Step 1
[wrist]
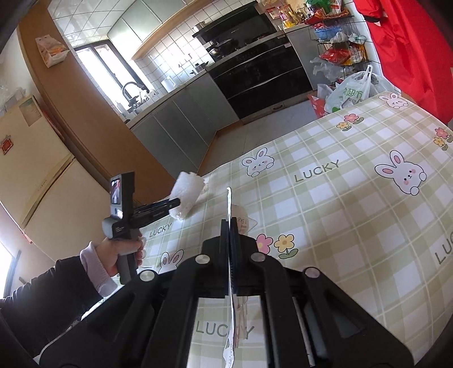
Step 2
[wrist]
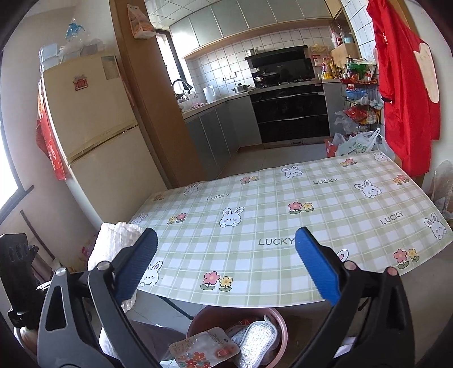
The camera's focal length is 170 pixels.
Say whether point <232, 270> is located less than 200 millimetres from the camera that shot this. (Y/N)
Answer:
N
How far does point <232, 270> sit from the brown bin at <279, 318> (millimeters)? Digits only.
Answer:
184
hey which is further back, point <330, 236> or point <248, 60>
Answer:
point <248, 60>
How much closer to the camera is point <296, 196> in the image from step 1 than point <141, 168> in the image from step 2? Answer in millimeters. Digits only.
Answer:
622
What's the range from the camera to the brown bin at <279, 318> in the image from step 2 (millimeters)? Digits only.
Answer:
320
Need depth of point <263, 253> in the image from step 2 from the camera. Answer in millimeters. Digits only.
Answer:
395
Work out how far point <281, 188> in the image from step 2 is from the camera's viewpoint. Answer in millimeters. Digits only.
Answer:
610
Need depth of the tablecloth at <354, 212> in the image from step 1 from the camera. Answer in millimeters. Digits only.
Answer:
196
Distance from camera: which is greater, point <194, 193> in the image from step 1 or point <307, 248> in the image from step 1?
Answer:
point <194, 193> in the image from step 1
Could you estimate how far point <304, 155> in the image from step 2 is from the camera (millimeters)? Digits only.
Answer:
1818
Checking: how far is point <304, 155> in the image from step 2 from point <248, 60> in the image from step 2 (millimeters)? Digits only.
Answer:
1567
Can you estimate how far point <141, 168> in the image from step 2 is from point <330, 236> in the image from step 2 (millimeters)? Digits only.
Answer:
937
